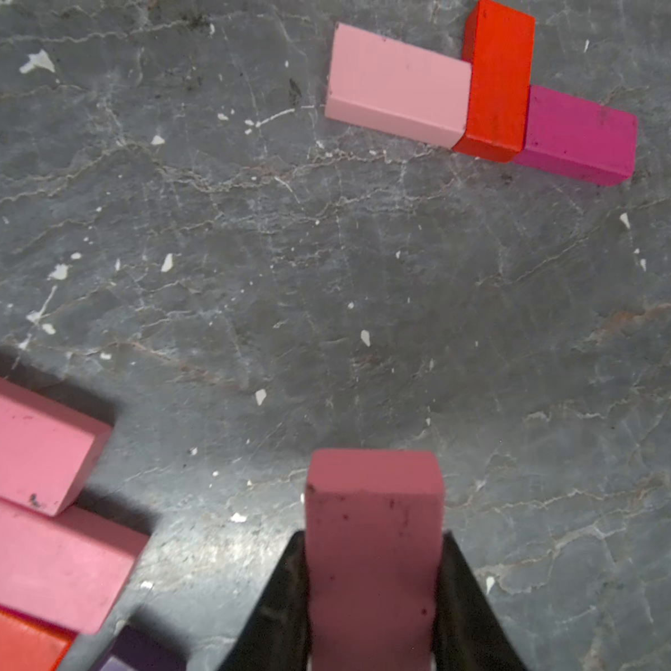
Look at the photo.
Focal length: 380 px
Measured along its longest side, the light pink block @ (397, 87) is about 59 millimeters.
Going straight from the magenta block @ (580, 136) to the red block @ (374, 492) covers 182 millimeters.
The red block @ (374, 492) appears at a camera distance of 70 millimeters.
